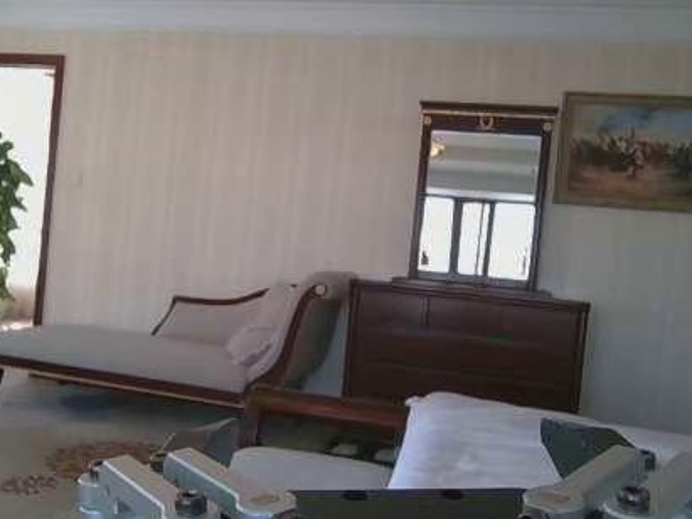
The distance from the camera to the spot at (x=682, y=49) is 345 cm.
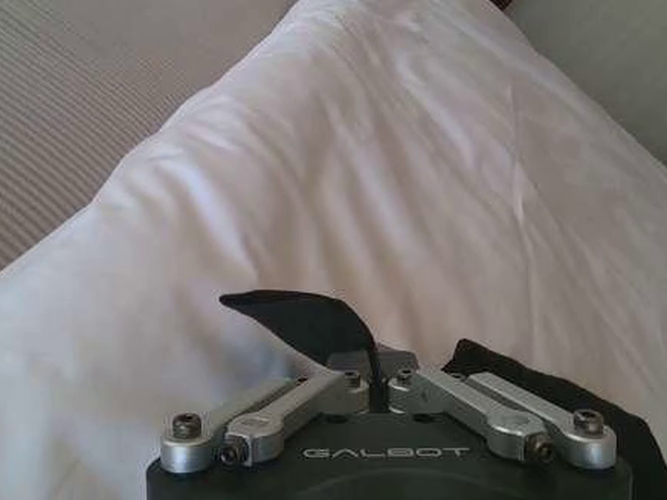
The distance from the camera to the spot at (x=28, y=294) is 28 cm.
